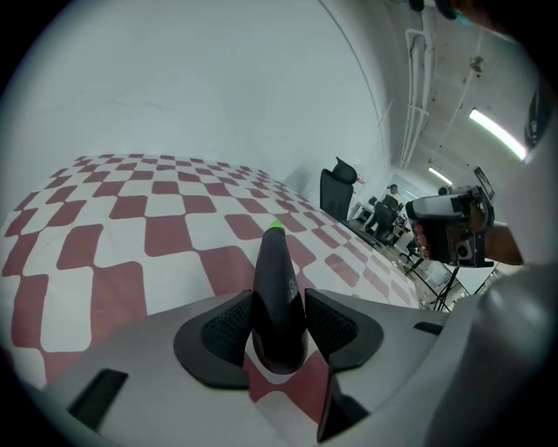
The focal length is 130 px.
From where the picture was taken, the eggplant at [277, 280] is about 0.111 m away.
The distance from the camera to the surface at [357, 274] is 0.264 m.
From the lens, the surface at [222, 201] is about 0.308 m away.
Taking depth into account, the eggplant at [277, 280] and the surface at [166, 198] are 0.279 m apart.
